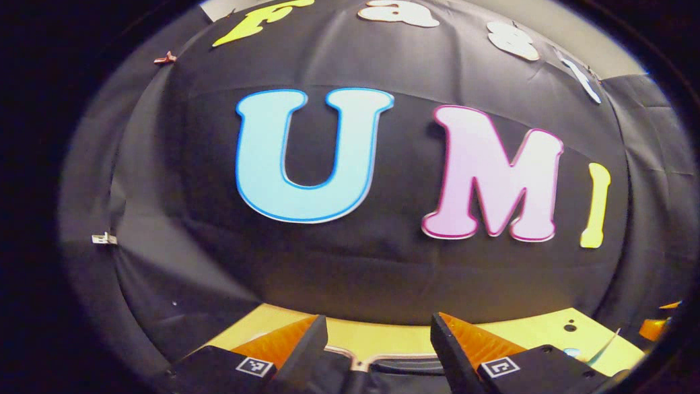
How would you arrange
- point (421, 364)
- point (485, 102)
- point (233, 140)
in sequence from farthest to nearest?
point (233, 140), point (485, 102), point (421, 364)

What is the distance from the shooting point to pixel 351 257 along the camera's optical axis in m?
0.442

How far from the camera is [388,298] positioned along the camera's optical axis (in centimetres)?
45.2

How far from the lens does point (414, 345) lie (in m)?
0.397

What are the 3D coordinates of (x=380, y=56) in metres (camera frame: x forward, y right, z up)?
(0.411, 0.056, 0.386)

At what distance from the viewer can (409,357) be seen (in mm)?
288

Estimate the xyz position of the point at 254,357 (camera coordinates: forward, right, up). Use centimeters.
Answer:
(6.6, -4.9, -8.1)

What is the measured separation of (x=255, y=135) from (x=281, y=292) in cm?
45.2

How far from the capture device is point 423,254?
0.411m

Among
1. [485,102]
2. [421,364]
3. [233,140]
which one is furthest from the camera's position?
[233,140]

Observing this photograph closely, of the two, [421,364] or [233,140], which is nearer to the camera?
[421,364]

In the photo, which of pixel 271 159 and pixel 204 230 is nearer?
pixel 271 159

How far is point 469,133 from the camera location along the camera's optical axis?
1.234ft

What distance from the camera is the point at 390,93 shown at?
15.88 inches

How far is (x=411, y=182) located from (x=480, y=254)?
0.238 meters

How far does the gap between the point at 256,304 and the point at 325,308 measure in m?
0.244

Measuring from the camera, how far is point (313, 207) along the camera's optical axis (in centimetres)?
42.5

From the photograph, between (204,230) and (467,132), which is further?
(204,230)

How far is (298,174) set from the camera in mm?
426

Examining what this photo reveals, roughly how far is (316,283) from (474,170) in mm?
457

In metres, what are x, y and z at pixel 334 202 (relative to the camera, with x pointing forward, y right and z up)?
(0.418, -0.031, -0.011)

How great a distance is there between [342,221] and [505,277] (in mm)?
419

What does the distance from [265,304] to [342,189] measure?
0.496 m
